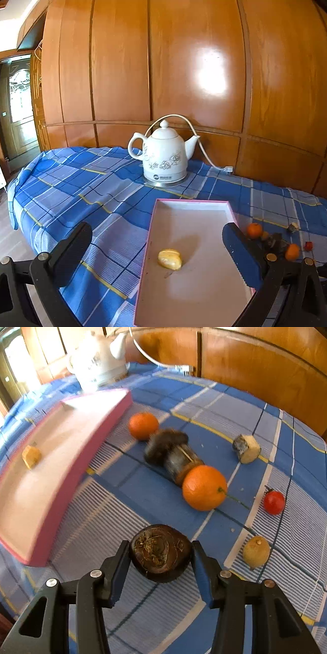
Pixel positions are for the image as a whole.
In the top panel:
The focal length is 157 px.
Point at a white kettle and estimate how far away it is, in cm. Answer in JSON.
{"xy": [164, 155], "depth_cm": 45.8}
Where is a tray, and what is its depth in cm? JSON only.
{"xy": [198, 287], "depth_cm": 21.3}
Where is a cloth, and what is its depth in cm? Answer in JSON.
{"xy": [76, 188], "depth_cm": 50.9}
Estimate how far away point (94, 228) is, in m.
0.34
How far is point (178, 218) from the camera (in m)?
0.37
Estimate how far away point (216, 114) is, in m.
0.51
